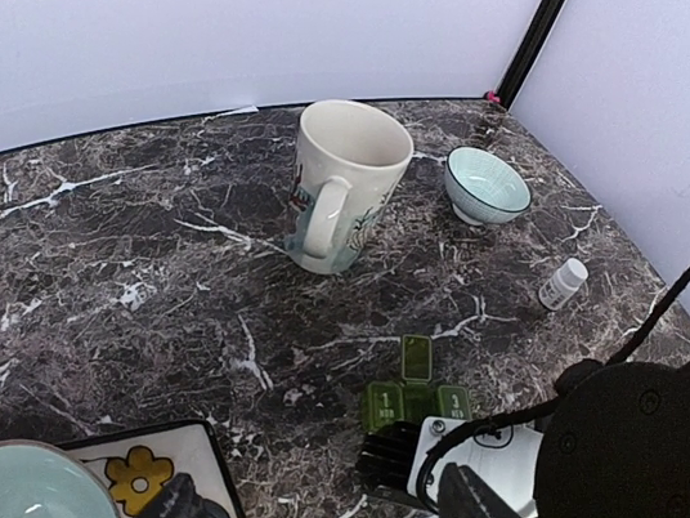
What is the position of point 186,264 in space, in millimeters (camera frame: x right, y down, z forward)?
(-143, 5, 380)

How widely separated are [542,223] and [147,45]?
21.96 inches

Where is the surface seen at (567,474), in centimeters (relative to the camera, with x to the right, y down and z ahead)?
(6.1, 5.7, 9.9)

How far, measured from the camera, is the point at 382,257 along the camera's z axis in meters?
0.450

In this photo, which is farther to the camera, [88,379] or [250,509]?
[88,379]

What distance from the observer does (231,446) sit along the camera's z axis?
0.292 m

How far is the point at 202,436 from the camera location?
27.4 cm

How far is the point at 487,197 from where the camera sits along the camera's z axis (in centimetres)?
53.5

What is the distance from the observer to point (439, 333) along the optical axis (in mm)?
407

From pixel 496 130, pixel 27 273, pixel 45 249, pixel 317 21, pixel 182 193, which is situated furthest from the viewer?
pixel 496 130

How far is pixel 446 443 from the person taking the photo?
171 millimetres

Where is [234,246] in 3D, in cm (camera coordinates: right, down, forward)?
(-10.4, -1.2, 40.8)

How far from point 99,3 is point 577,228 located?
2.241 ft

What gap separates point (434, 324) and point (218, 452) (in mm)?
232

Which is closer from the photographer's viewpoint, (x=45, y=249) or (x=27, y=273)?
(x=27, y=273)

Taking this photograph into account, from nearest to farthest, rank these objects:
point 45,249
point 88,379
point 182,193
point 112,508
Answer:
point 112,508, point 88,379, point 45,249, point 182,193

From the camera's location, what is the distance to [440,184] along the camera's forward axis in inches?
22.02

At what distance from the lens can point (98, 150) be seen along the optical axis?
1.447 ft

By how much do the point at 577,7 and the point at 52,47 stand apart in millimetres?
845

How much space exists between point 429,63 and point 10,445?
0.746m

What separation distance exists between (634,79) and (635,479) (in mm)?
775

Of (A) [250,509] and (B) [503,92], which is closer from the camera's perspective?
(A) [250,509]

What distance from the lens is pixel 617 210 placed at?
706 millimetres
